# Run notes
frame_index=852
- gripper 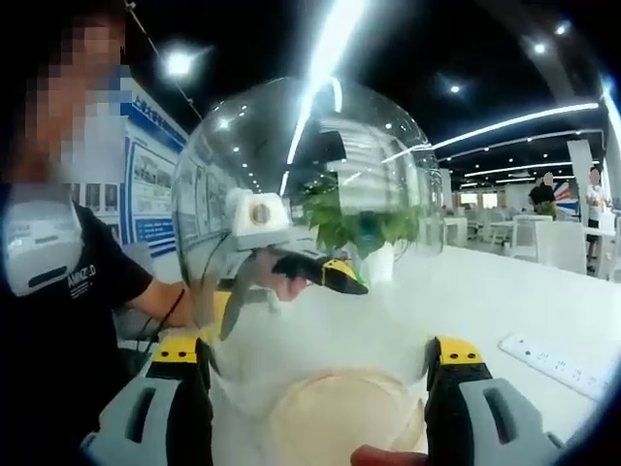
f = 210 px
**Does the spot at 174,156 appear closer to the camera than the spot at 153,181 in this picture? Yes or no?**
No.

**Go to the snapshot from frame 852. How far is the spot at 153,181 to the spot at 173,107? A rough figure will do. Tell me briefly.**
1.1 m or so.

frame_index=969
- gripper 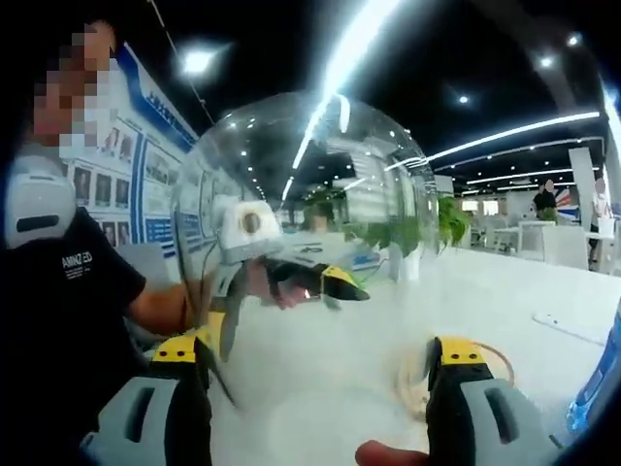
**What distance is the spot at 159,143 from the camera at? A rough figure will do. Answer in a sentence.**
Its depth is about 1.5 m.

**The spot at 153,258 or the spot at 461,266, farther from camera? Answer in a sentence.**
The spot at 153,258 is further away.

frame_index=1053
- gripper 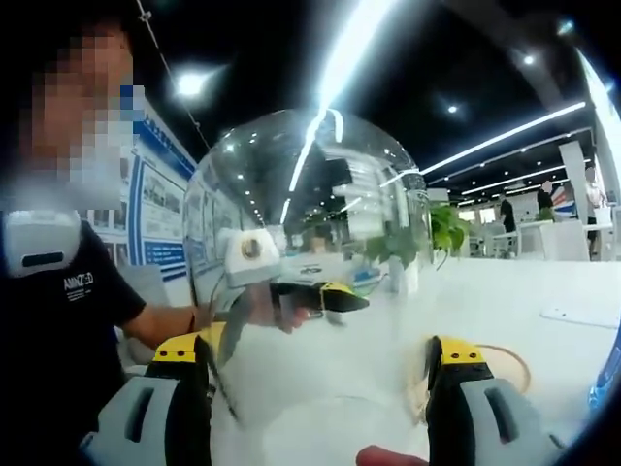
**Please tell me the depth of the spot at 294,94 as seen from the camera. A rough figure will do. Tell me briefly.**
Close to 2.1 m.

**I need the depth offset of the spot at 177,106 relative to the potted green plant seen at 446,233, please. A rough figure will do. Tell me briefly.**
1.2 m behind.

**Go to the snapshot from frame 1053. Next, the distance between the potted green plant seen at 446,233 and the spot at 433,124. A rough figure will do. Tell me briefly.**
About 3.2 m.

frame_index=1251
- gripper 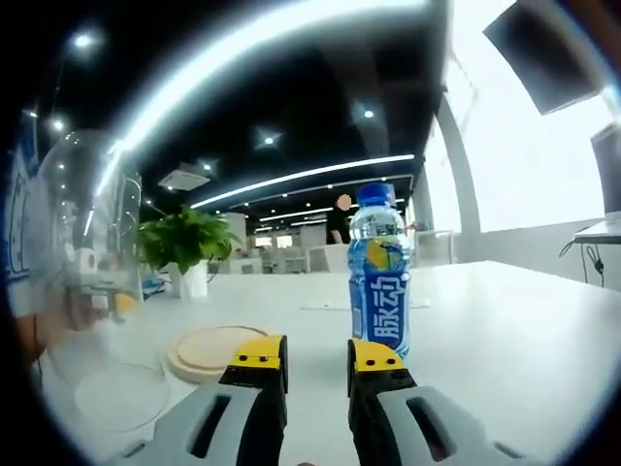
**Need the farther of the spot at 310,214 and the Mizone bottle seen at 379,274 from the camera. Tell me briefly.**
Looks like the spot at 310,214.

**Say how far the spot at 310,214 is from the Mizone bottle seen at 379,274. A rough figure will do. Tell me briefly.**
Close to 5.6 m.

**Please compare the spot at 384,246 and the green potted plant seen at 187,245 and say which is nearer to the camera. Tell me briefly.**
The spot at 384,246, by the look of it.

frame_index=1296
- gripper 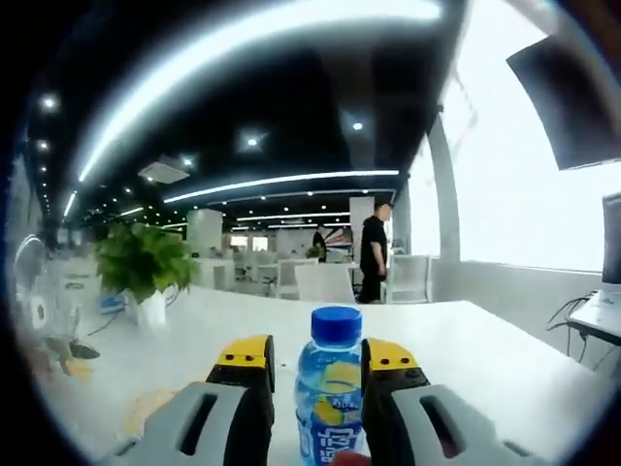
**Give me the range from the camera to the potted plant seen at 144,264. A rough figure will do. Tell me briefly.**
Roughly 0.4 m.

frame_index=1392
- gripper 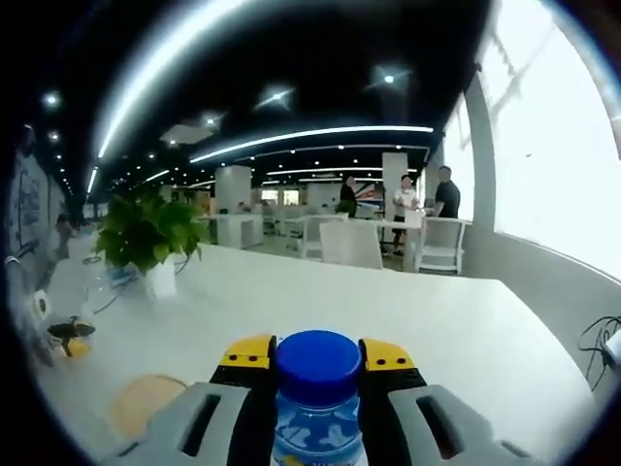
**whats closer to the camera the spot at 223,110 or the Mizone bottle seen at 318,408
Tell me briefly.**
The Mizone bottle seen at 318,408.

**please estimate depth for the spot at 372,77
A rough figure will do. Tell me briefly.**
Close to 2.1 m.

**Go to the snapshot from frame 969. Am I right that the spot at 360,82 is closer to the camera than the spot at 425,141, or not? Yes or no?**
Yes.

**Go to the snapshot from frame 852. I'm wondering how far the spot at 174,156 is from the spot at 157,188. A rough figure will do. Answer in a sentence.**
I'd say 0.7 m.

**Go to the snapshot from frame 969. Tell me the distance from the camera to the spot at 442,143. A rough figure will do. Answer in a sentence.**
That's 3.3 m.

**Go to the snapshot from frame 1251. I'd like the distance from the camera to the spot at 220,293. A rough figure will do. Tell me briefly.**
About 0.7 m.

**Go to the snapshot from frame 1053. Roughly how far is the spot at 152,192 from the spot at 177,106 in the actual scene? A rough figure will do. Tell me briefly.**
Somewhere around 1.2 m.

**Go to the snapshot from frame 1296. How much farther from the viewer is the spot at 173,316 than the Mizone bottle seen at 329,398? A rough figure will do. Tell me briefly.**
Around 0.5 m, I think.

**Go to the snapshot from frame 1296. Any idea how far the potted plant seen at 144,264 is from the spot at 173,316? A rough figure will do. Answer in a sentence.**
It comes to 0.3 m.

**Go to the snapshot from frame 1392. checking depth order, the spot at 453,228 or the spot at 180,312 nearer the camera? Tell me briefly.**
Closer: the spot at 180,312

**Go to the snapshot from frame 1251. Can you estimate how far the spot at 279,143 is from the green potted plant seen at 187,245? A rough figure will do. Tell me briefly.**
About 3.1 m.

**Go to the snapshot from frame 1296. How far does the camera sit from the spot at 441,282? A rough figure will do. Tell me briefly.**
About 2.2 m.

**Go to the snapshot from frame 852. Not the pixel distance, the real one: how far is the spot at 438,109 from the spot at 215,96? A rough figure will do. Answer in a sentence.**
That's roughly 3.4 m.

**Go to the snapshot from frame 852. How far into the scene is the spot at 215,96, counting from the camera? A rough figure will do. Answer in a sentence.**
The camera is 2.1 m from the spot at 215,96.

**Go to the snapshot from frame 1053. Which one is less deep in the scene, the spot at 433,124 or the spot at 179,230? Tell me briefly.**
Looks like the spot at 179,230.

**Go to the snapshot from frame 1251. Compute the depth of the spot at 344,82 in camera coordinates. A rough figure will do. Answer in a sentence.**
The depth is 2.0 m.

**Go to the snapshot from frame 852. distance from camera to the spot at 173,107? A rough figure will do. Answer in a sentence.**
I'd say 1.8 m.

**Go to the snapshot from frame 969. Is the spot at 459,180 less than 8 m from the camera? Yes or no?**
Yes.

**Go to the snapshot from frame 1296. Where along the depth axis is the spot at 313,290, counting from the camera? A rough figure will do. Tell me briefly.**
1.4 m from the camera.

